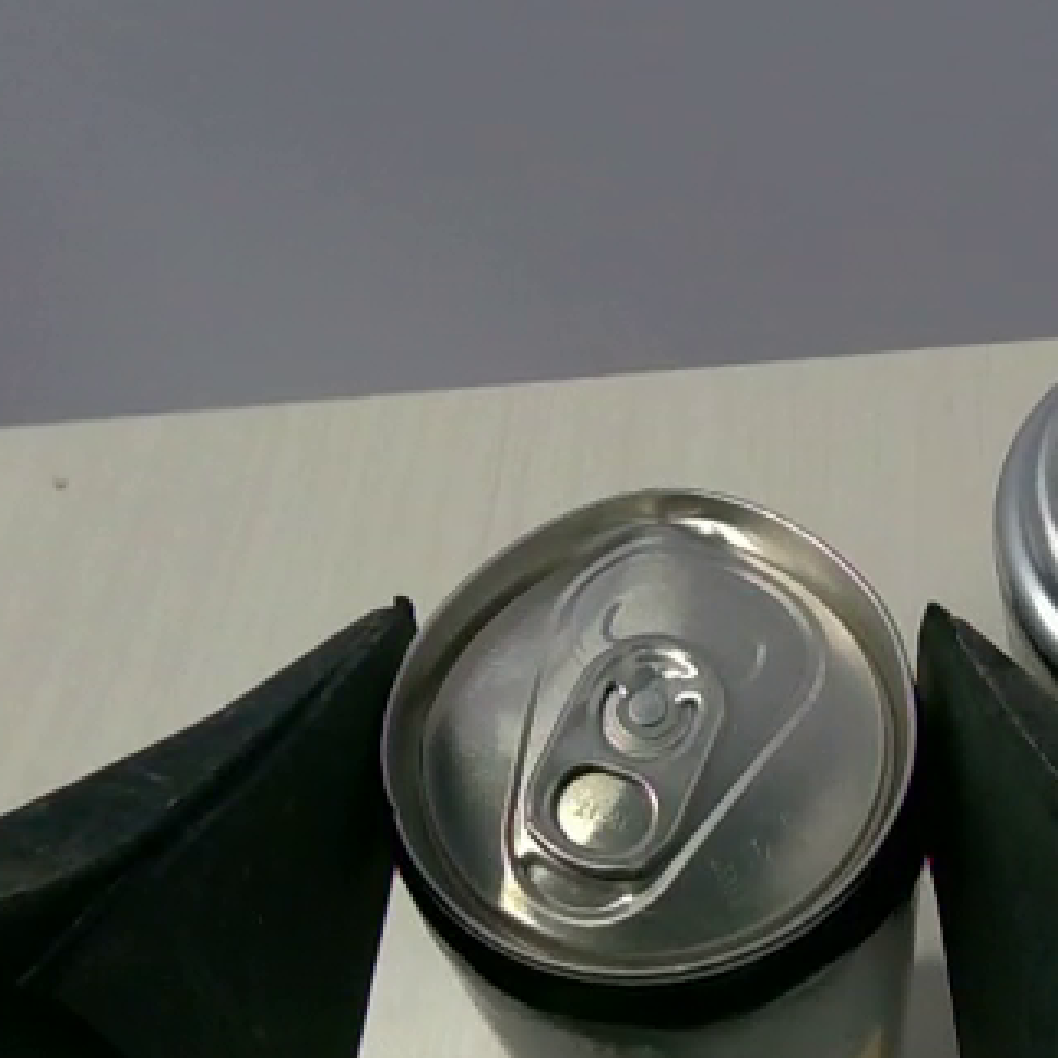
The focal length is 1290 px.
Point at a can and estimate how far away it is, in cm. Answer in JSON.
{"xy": [653, 751], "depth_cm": 12.5}
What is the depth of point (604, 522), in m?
0.143
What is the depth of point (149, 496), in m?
0.367
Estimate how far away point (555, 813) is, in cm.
12.2
